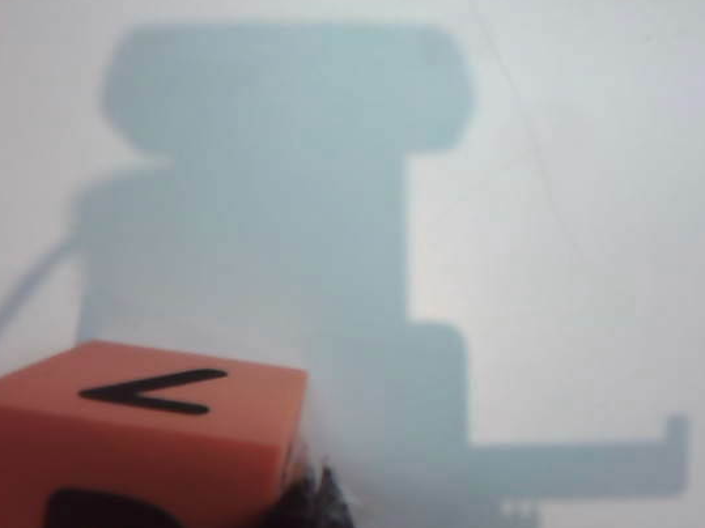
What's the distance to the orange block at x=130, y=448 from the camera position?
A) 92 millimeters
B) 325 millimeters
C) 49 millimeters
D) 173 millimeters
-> A) 92 millimeters
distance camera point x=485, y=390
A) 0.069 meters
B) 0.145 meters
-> B) 0.145 meters
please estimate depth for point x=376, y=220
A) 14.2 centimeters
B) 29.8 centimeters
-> A) 14.2 centimeters
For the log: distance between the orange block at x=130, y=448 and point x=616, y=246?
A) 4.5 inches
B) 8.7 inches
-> A) 4.5 inches
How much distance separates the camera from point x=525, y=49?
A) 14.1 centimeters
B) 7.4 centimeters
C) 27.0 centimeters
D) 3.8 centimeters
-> A) 14.1 centimeters
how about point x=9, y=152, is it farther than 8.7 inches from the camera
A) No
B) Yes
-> A) No
